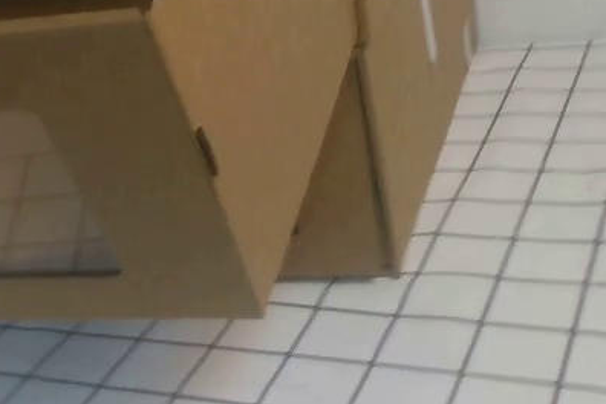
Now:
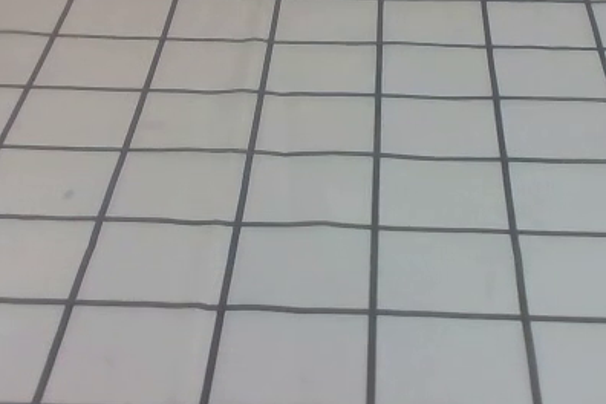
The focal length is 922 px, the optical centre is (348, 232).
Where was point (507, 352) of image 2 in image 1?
out of view
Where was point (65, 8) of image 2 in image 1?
[489, 296]
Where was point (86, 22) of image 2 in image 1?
[507, 311]
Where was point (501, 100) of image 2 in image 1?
out of view
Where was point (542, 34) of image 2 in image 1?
out of view
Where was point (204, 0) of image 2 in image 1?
out of view
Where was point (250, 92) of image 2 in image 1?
out of view
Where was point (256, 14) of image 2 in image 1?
out of view
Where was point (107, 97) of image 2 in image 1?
[526, 389]
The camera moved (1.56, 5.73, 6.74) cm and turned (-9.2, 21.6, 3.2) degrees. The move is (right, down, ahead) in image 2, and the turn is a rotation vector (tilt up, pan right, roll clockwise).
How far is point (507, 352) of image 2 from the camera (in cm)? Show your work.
Same point in image 1: out of view, so can't triangulate
Depth by eye ≈ 27.7 cm
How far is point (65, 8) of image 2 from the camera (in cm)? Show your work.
Same point in image 1: (489, 296)
Lens distortion: small
Without the rotation = (489, 296) rotated by (9.2, -21.6, -3.2) degrees = (135, 148)
Disparity in y = 148 - 8 = 140 px
Pixels from centre = 148 - 232 = -84 px
Depth = (focal length * move down - pixels from centre * move ahead) / disparity = (922 * 5.73 - (-84) * 6.74) / 140 = (5283.06 - (-566.16)) / 140 = 5849.22 / 140 = 41.8 cm
